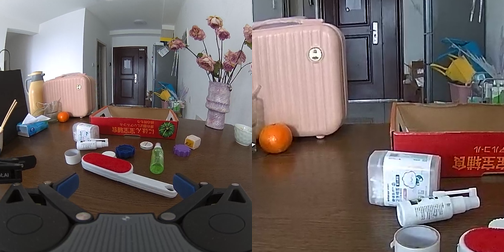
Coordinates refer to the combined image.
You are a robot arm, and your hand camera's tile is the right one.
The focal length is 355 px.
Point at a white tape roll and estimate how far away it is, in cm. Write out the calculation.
Position in the image: (417, 248)
Opposite edges: (393, 249), (440, 249)
Size in pixels = 440 − 393 = 47 px
Actual size ≈ 4.4 cm
Distance from the camera = focal length × actual size / size in pixels = 355 × 4.4 / 47 = 33.2 cm
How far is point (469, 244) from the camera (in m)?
0.313
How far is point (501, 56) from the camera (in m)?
2.591
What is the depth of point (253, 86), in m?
0.660
